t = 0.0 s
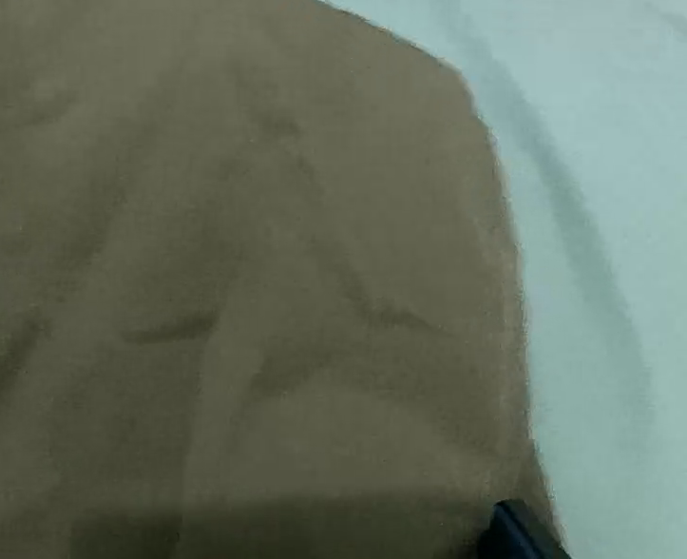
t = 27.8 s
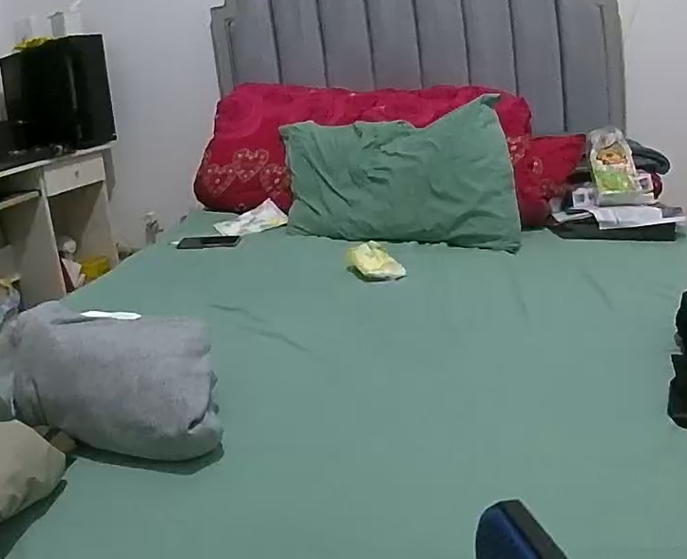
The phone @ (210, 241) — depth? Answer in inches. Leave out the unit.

59.7

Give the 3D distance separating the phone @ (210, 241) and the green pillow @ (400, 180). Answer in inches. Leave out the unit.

20.5

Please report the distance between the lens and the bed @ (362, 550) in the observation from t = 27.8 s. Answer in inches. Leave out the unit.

20.0

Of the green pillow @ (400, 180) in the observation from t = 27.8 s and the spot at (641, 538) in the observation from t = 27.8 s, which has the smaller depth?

spot at (641, 538) in the observation from t = 27.8 s

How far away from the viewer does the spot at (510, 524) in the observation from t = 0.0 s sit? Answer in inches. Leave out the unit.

3.8

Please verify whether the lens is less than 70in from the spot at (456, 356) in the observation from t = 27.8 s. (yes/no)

Yes

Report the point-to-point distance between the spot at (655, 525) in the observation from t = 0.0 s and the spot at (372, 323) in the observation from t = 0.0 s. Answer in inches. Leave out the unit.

2.8

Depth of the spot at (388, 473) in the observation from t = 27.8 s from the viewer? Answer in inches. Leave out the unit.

24.4

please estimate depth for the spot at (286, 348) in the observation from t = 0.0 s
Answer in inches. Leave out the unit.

4.0

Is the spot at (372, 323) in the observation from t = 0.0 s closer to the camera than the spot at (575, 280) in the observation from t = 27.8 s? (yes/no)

Yes

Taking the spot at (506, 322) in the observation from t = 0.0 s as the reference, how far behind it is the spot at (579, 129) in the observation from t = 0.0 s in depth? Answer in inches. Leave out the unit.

2.9

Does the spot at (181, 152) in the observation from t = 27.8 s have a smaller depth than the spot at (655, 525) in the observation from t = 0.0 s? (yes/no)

No

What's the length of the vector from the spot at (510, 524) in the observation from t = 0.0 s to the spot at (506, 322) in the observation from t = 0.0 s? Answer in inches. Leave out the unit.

1.6

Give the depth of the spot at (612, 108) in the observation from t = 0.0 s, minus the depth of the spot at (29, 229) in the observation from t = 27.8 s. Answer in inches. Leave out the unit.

-68.3

